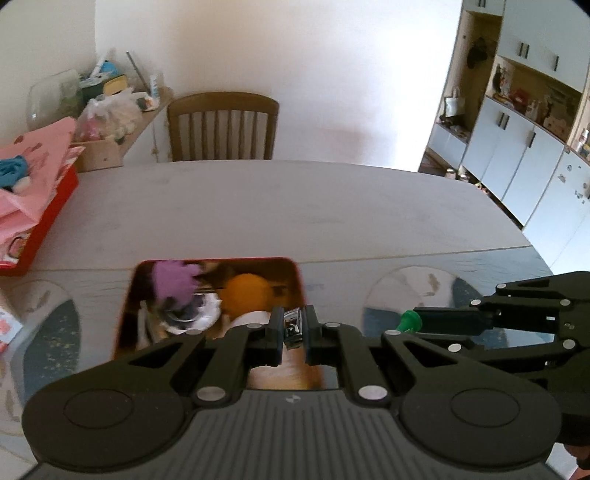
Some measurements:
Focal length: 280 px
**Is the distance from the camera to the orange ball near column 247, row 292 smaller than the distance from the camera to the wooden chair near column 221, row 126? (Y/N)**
Y

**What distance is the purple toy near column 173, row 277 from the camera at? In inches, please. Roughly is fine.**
10 inches

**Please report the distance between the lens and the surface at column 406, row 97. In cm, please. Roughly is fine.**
113 centimeters

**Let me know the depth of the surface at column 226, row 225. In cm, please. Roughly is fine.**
43 centimeters

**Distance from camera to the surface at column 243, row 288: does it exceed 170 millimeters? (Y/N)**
Y

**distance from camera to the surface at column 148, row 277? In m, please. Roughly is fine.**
0.28 meters

